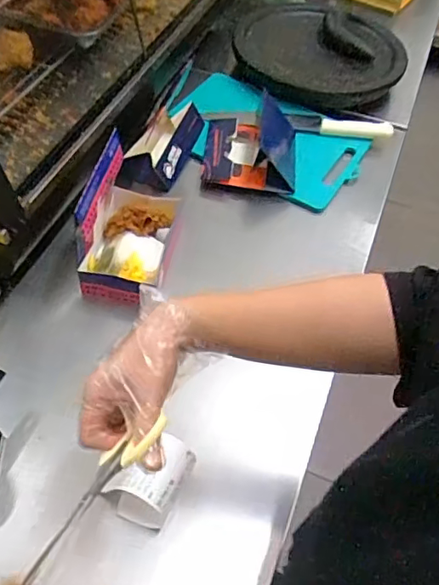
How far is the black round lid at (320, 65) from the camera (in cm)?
115.9
